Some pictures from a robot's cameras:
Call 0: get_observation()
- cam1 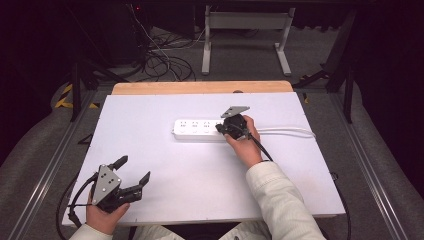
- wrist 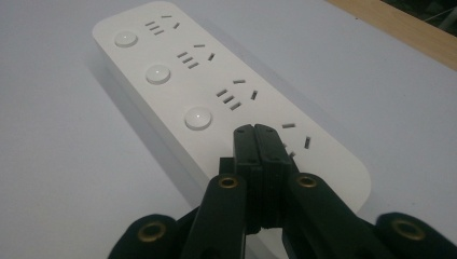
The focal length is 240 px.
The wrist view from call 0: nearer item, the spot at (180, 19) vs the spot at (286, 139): the spot at (286, 139)
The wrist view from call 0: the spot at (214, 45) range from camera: 161 mm
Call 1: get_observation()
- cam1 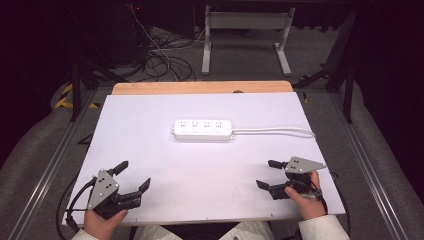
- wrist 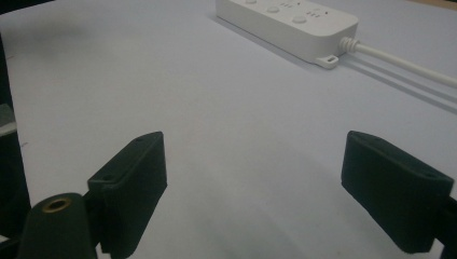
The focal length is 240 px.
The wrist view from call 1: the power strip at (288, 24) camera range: 247 mm
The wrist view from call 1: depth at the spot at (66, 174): 169 mm
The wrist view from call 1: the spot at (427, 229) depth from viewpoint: 65 mm
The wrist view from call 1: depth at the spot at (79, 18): 391 mm
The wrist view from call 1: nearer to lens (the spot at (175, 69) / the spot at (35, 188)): the spot at (35, 188)
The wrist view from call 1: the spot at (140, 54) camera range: 290 mm
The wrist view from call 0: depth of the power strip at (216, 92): 139 mm
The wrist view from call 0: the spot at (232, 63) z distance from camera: 153 mm
